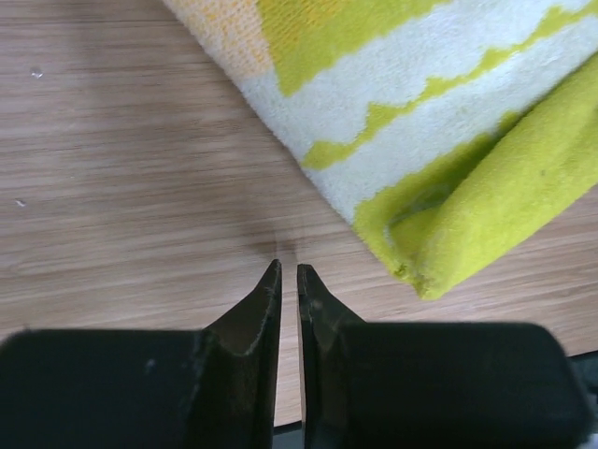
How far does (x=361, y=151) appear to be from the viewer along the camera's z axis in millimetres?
123

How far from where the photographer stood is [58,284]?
13.7 cm

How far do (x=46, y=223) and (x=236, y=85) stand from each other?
81 mm

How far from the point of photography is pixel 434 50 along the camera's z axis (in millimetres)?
113

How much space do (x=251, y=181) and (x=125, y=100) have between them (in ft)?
0.16

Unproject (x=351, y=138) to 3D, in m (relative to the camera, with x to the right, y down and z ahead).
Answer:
(0.017, -0.029, 0.121)

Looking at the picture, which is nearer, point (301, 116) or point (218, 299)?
point (301, 116)

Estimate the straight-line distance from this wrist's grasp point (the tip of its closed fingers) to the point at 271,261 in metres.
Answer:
0.01

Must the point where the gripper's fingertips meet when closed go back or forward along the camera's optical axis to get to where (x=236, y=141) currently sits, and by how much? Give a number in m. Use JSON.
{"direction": "back", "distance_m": 0.023}

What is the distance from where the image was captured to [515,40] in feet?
0.38

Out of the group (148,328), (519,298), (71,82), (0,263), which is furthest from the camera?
(519,298)

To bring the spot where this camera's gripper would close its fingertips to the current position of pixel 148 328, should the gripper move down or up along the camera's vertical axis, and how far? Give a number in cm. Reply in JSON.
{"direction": "down", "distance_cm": 2.7}

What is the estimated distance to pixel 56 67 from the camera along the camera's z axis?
0.10m

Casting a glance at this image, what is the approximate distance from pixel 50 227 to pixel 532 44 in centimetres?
17.3

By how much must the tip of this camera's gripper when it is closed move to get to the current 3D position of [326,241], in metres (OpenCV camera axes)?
(0.015, -0.012, 0.007)

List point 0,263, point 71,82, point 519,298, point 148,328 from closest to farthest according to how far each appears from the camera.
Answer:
point 71,82
point 0,263
point 148,328
point 519,298

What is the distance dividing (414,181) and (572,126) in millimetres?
58

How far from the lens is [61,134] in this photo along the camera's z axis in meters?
0.11

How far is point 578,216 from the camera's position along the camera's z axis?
18.5 cm

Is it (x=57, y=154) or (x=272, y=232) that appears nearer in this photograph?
(x=57, y=154)

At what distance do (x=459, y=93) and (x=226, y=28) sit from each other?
0.251ft

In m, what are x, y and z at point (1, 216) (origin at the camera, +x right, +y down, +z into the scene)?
(-0.099, -0.003, 0.120)

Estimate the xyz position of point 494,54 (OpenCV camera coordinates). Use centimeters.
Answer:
(6.3, -5.5, 11.7)

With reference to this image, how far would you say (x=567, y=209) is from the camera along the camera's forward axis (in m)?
0.18

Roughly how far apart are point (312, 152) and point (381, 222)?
1.47 inches

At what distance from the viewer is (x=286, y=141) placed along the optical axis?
0.12 m
